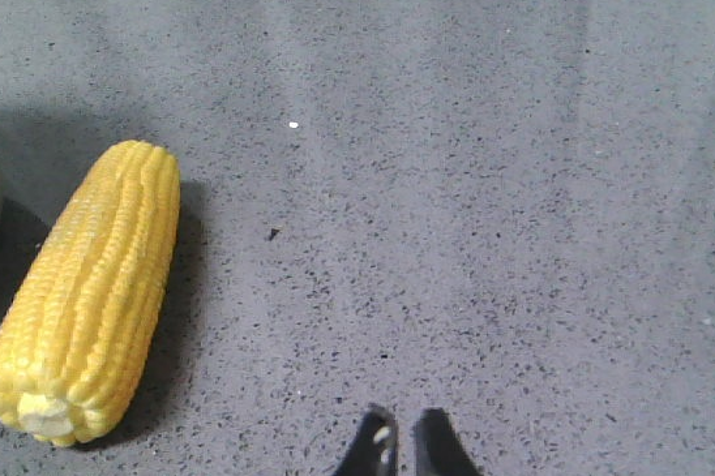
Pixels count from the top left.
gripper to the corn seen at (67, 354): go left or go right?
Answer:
left
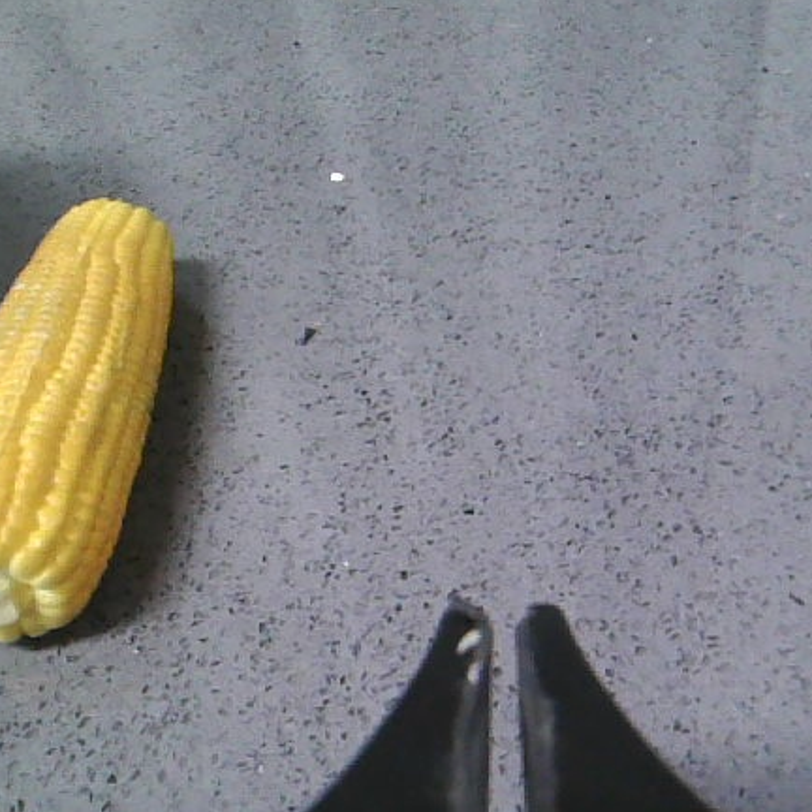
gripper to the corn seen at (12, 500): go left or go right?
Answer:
left
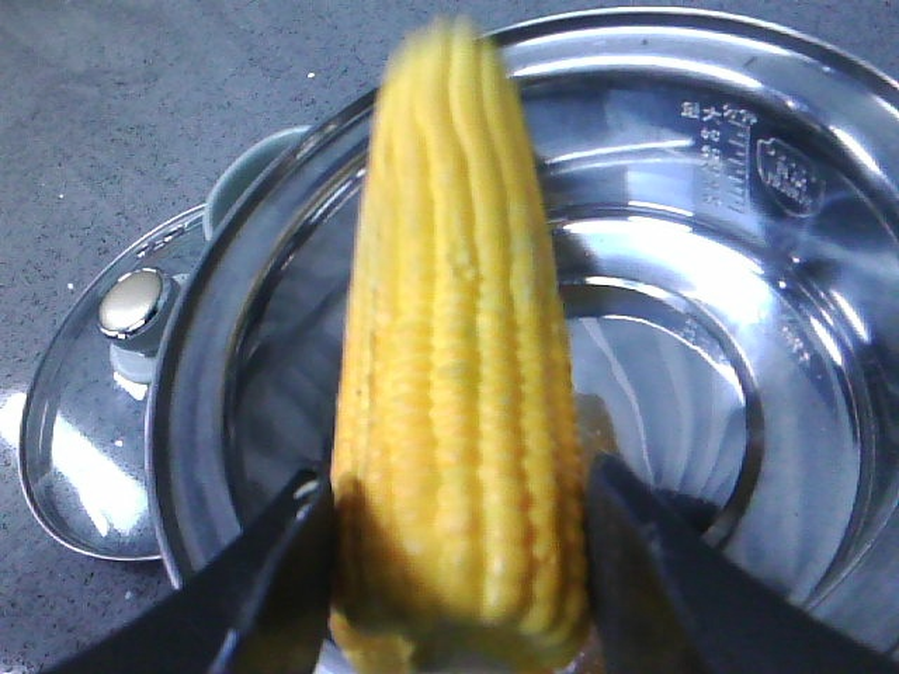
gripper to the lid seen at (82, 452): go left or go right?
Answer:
left
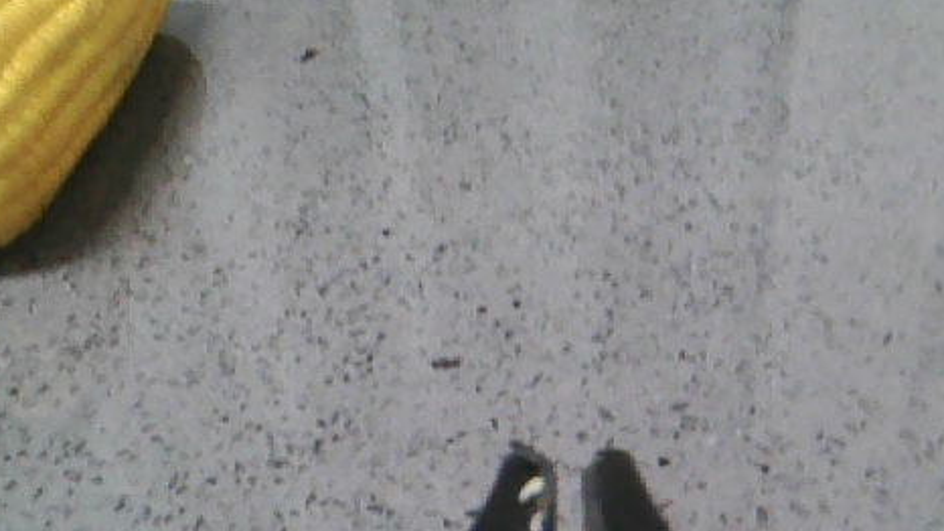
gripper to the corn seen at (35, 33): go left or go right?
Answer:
left
